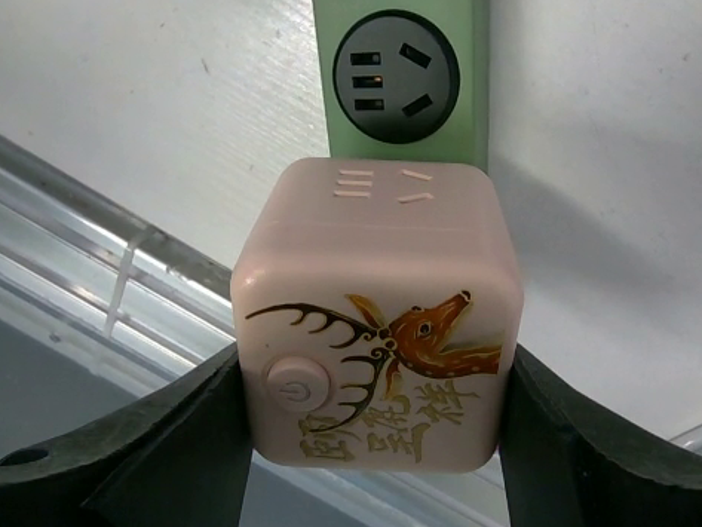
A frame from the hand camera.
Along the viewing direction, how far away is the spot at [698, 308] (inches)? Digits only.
7.8
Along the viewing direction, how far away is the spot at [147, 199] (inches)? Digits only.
10.0
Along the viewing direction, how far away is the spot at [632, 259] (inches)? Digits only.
7.8
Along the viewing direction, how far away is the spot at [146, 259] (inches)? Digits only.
10.6
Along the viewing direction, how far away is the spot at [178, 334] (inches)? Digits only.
11.2
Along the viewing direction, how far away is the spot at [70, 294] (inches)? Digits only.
11.5
